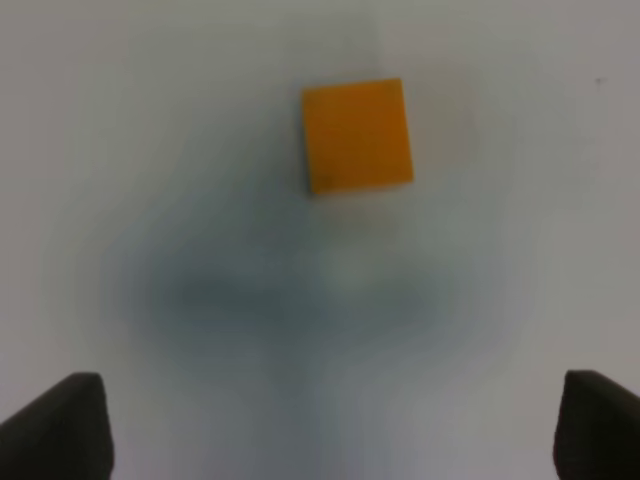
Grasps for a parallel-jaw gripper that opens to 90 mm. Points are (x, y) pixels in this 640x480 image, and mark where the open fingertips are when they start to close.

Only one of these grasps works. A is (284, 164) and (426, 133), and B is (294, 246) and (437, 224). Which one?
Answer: A

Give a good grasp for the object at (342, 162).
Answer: [[282, 153], [426, 136]]

